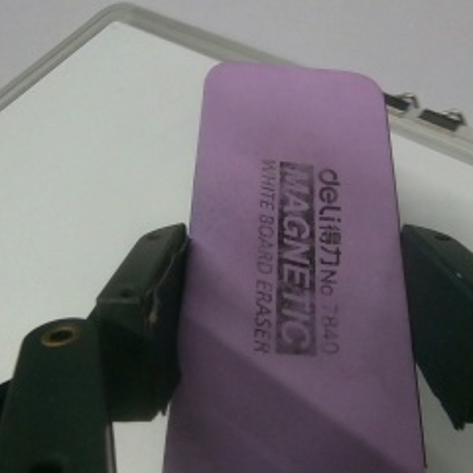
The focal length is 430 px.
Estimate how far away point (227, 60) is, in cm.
25.3
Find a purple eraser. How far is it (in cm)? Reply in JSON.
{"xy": [294, 401], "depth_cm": 8.2}
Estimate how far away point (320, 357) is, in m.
0.085
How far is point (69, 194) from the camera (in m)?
0.228
